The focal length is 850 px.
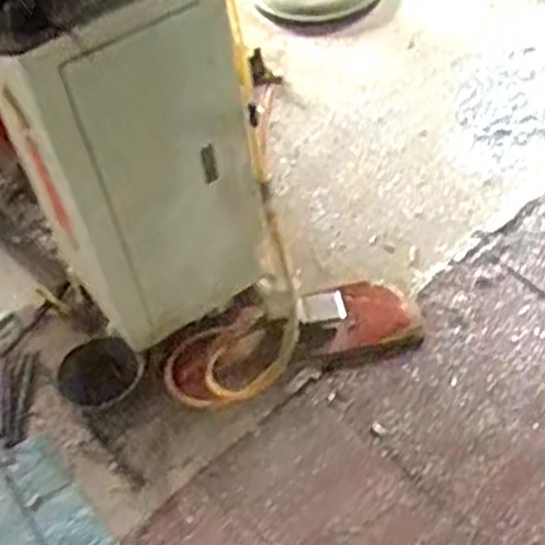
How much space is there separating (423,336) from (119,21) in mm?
933

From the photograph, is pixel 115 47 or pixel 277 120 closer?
pixel 115 47

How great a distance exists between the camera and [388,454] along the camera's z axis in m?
1.67

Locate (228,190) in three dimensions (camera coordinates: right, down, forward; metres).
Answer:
(-0.085, -0.160, 1.660)

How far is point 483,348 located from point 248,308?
51.2 centimetres

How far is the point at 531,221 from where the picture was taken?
2.07 meters

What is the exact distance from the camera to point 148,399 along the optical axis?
1791 millimetres

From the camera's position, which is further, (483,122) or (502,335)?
(483,122)

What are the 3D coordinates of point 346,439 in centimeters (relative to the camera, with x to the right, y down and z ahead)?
(14.7, 33.2, 171.0)

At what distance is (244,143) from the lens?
1577 millimetres

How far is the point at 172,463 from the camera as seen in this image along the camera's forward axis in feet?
5.60

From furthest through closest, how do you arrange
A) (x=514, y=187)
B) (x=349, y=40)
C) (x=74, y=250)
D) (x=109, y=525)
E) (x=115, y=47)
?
(x=349, y=40) → (x=514, y=187) → (x=74, y=250) → (x=109, y=525) → (x=115, y=47)

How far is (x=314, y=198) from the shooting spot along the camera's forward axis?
7.082 feet

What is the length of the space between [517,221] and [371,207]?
359 mm

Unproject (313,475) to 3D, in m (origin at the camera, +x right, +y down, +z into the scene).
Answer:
(0.080, 0.395, 1.675)

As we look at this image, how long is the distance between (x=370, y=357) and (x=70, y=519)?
0.68 metres

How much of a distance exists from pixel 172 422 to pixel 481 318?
2.317ft

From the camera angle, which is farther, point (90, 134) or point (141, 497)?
point (141, 497)

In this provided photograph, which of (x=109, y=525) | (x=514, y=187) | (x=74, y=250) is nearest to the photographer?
(x=109, y=525)

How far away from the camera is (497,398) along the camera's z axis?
174.4cm

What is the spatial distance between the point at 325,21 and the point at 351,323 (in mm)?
1344

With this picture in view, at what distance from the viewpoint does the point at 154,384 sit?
5.914 feet

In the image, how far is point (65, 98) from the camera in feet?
4.31
